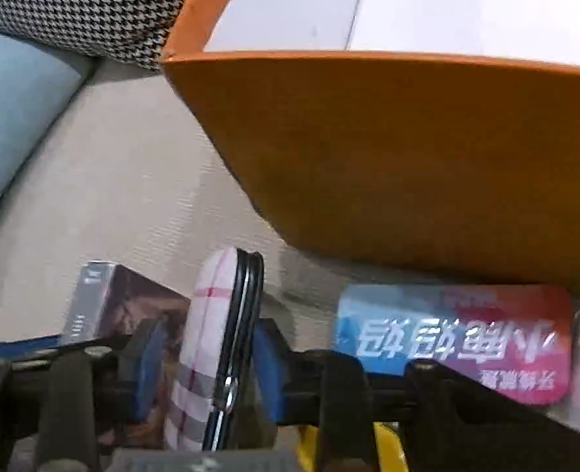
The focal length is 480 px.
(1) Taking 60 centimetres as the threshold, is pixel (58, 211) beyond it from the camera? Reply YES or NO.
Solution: NO
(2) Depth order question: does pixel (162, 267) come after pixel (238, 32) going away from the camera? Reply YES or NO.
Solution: YES
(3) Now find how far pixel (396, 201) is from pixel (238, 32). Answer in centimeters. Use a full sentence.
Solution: Measured in 3D, the distance from pixel (238, 32) to pixel (396, 201) is 7.6 centimetres.
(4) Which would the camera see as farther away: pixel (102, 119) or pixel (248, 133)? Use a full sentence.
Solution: Given pixel (102, 119) and pixel (248, 133), the farther one from the lens is pixel (102, 119).
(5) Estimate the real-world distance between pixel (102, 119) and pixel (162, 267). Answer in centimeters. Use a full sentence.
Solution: Pixel (162, 267) lies at a distance from pixel (102, 119) of about 13.1 centimetres.
